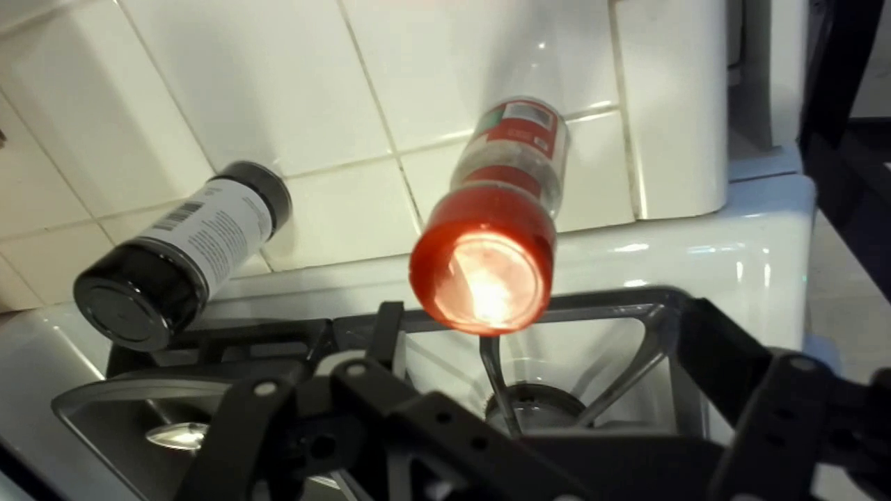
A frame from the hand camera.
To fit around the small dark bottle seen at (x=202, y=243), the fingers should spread 4 centimetres.
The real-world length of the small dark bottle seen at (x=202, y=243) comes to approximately 11 centimetres.
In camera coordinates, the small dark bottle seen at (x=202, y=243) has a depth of 23 centimetres.
